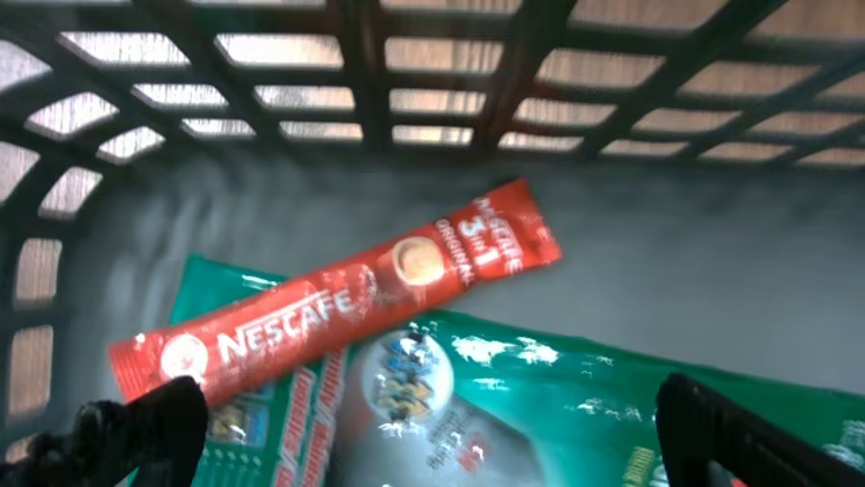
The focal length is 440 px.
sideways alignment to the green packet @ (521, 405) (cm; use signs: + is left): -3.3
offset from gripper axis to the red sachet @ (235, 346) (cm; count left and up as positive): 6.7, -2.5
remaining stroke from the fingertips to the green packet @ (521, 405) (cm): 4.9
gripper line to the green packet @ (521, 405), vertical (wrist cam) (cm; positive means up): -5.3
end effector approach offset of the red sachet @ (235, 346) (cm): 4.7
